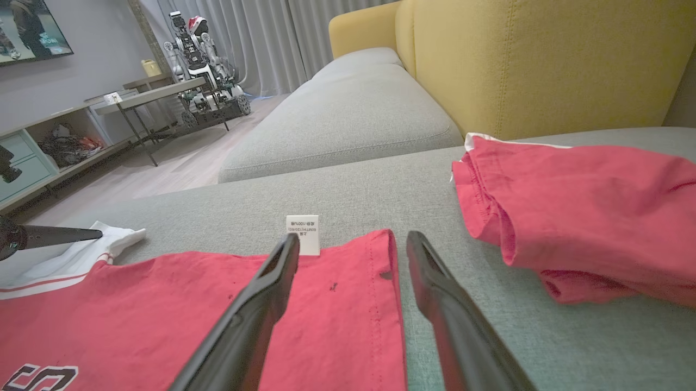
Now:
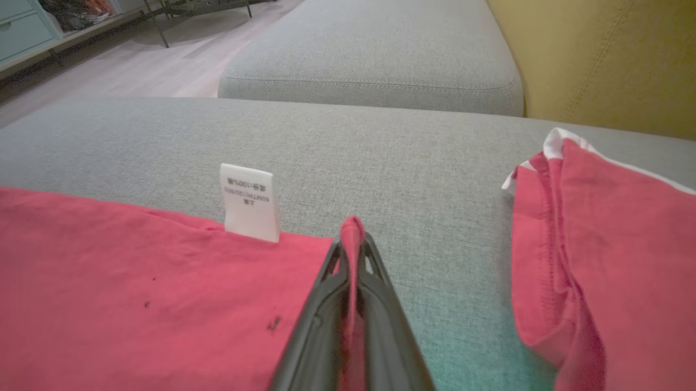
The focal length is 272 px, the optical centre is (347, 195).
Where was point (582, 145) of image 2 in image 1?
[486, 138]
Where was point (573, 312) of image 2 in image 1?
[494, 209]
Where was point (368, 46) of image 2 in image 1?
[336, 126]
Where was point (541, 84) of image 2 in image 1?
[472, 124]
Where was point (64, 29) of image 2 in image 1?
[60, 166]
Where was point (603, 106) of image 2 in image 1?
[519, 126]
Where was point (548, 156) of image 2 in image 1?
[468, 150]
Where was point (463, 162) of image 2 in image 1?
[422, 175]
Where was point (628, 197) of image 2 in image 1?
[521, 157]
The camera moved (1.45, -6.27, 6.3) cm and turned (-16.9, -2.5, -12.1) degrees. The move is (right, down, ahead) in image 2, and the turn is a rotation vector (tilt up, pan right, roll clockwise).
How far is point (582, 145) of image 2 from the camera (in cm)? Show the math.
In image 1: (486, 138)
Lens distortion: small
With the camera's turn undone = (486, 138) rotated by (16.9, 2.5, 12.1) degrees = (535, 81)
Parallax in y = 81 - 145 = -64 px
Pixels from centre = 81 - 195 = -114 px
Depth = (focal length · move down - pixels from centre · move ahead) / parallax = (272 · (-6.27) - (-114) · 6.3) / (-64) = (-1705.44 - (-718.2)) / (-64) = -987.24 / (-64) = 15.4 cm
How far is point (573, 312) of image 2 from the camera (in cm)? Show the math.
In image 1: (494, 209)
Lens distortion: small
With the camera's turn undone = (494, 209) rotated by (16.9, 2.5, 12.1) degrees = (514, 161)
Parallax in y = 161 - 312 = -151 px
Pixels from centre = 161 - 195 = -34 px
Depth = (focal length · move down - pixels from centre · move ahead) / parallax = (272 · (-6.27) - (-34) · 6.3) / (-151) = (-1705.44 - (-214.2)) / (-151) = -1491.24 / (-151) = 9.9 cm
